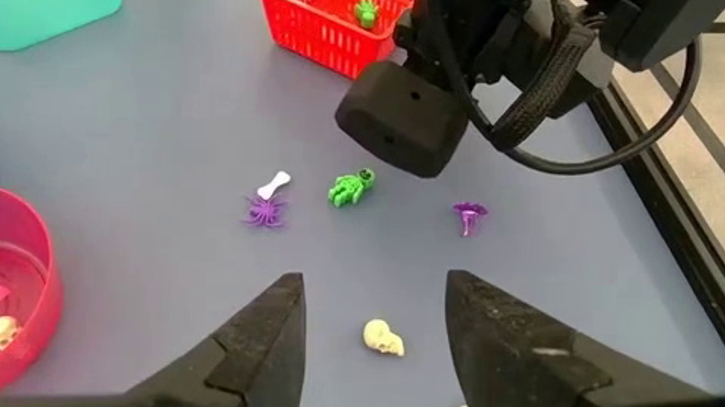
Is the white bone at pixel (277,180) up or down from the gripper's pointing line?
down
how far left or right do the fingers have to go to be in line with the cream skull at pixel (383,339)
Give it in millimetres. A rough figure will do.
right by 22
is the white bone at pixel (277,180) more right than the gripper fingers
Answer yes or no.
No.
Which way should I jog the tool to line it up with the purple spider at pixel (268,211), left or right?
left
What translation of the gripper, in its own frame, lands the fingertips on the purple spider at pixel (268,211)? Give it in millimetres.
left by 47; down by 53; forward by 209
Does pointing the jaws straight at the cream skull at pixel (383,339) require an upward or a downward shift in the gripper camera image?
down
